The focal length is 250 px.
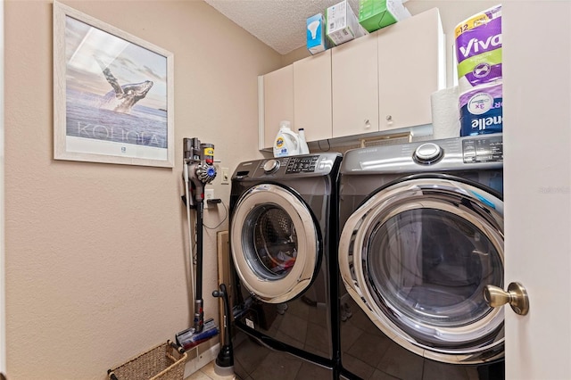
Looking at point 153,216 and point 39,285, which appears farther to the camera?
point 153,216

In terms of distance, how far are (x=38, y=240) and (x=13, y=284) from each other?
0.18 metres

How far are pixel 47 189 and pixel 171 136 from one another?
63 cm

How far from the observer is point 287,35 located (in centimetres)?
209

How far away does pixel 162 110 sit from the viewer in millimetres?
1470

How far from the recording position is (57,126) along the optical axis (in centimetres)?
110

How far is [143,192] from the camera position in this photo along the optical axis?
4.58ft

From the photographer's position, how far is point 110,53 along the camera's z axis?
4.17 ft

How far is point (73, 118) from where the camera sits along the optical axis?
3.78 ft

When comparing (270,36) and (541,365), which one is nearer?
(541,365)

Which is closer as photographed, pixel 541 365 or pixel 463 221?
pixel 541 365

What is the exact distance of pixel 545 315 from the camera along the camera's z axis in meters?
0.43

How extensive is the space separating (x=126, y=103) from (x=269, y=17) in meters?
1.22

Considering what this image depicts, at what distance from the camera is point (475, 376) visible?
78 centimetres

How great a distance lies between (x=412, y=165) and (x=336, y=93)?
1.01 m

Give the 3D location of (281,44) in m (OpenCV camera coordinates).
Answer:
(-0.04, -1.28, 2.21)

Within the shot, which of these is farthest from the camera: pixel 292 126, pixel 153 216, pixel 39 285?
pixel 292 126

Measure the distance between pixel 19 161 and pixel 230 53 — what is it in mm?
1426

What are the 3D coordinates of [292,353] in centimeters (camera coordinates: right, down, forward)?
(3, 79, 123)

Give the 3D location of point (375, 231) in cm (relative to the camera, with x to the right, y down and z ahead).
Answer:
(34, 16, 97)

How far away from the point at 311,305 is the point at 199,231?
779mm

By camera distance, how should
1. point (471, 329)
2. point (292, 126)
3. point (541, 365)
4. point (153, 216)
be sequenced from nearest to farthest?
point (541, 365) < point (471, 329) < point (153, 216) < point (292, 126)

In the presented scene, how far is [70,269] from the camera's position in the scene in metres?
1.15
